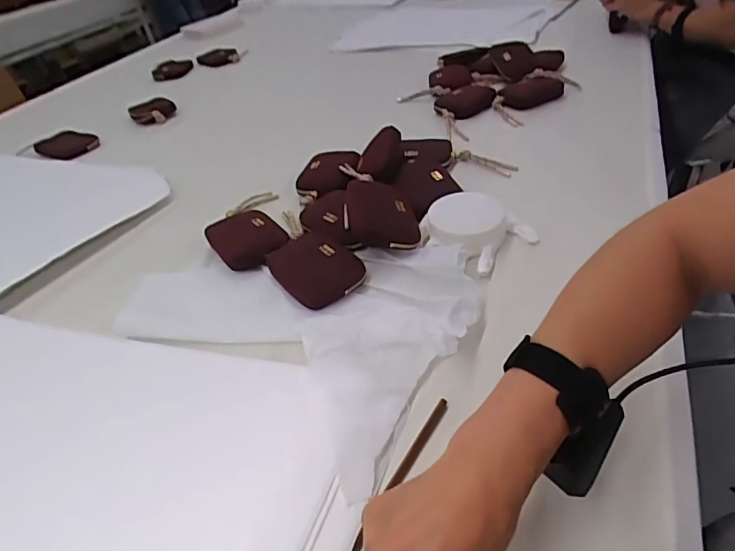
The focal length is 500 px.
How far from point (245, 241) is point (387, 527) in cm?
44.5

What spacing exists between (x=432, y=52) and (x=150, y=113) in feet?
2.413

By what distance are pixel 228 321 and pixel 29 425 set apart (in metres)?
0.196

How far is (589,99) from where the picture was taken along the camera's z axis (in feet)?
3.190

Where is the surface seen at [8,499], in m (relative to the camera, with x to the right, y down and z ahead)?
(-0.299, 0.188, 0.451)

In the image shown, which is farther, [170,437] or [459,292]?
[459,292]

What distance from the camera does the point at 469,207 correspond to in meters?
0.638

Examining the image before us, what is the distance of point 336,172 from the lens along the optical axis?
76.2cm

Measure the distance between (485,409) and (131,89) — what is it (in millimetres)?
1542

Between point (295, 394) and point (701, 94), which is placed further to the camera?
point (701, 94)

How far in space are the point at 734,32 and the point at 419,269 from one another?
0.883 metres

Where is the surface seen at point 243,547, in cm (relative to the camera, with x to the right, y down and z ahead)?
(-9.1, 20.2, 38.3)

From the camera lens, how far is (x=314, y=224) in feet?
2.175

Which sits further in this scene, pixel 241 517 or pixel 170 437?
pixel 170 437

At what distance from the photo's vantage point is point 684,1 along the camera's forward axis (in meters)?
0.968

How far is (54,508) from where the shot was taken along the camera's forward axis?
1.436ft

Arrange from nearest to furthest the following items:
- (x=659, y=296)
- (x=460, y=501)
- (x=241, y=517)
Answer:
(x=460, y=501)
(x=659, y=296)
(x=241, y=517)

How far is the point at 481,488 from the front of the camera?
11.07 inches

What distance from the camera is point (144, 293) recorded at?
0.597m

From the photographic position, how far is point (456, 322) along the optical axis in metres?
0.471

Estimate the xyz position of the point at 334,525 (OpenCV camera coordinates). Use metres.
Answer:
(-0.022, 0.177, 0.359)

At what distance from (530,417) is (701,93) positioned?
42.70 inches

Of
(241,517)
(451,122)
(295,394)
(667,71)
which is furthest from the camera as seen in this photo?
(667,71)
